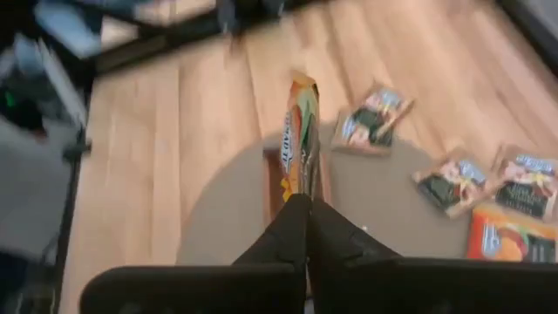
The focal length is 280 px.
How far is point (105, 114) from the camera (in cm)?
53.5
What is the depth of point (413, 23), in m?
0.44
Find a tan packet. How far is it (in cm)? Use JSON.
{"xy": [454, 183], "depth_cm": 32.6}
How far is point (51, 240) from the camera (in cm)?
44.3
